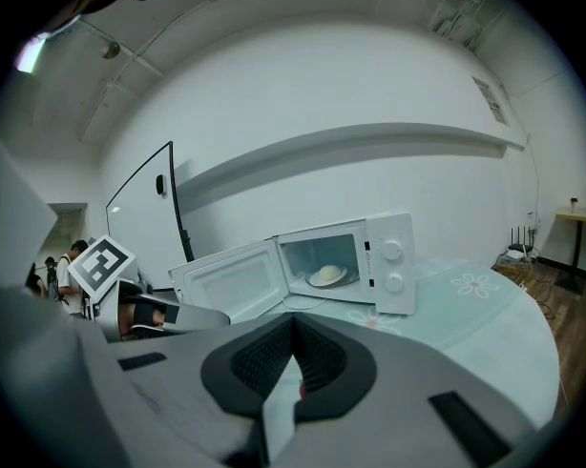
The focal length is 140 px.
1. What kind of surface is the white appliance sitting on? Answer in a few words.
A table with a pale flowered cover
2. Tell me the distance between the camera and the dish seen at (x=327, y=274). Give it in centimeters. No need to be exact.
around 51 cm
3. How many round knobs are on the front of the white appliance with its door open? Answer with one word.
Two
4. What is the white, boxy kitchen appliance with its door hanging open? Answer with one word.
Microwave
